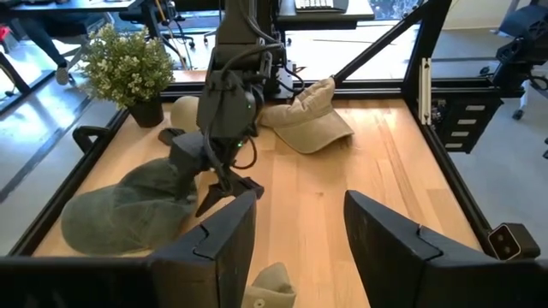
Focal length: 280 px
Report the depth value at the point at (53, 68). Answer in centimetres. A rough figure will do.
285 centimetres.
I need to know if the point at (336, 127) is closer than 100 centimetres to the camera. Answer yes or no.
yes
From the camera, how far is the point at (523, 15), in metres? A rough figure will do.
1.87 metres.
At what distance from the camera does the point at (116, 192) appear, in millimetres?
Its depth is about 466 millimetres.
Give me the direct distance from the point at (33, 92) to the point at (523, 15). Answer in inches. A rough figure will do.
It's about 157 inches.
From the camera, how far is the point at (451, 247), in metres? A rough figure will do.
About 0.06 metres from the camera.
